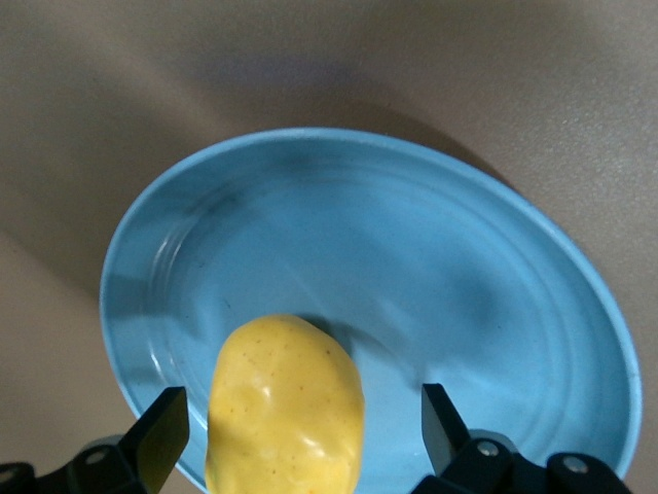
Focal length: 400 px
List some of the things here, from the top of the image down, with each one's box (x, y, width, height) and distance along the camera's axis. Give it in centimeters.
blue oval plate: [101, 129, 541, 365]; 13.7 cm
yellow potato: [206, 315, 159, 179]; 12.7 cm

